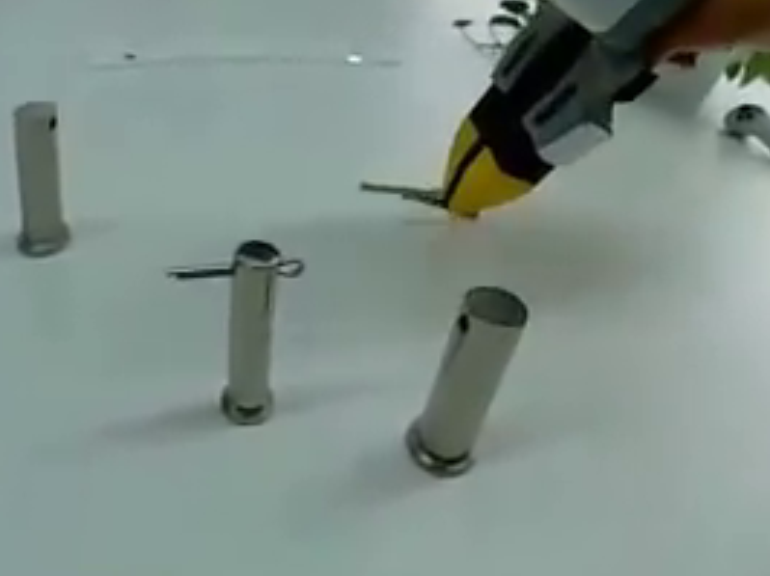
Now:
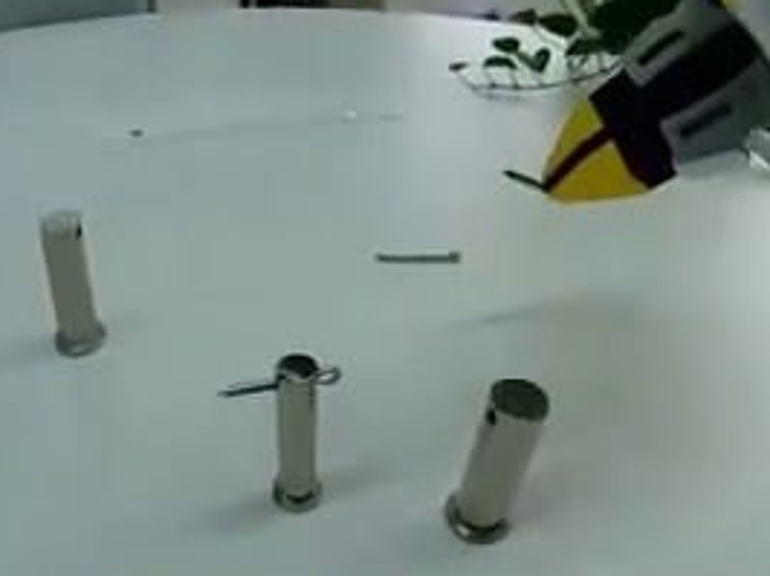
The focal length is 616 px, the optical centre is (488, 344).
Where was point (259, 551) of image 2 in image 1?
[200, 461]
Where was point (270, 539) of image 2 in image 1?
[217, 454]
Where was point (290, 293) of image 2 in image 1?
[267, 212]
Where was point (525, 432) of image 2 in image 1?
[500, 342]
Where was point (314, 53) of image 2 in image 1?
[318, 1]
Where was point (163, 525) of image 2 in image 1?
[103, 427]
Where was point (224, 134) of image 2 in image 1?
[218, 64]
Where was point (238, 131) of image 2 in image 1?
[233, 62]
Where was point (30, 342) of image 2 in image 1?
out of view
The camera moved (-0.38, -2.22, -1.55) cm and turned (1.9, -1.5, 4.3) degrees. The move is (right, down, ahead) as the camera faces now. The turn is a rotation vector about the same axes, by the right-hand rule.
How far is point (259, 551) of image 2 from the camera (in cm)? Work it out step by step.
In image 1: (200, 461)
Lens distortion: too large to triangulate
Depth ≈ 19.5 cm
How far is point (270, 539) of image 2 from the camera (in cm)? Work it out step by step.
In image 1: (217, 454)
Lens distortion: too large to triangulate
Depth ≈ 19.9 cm
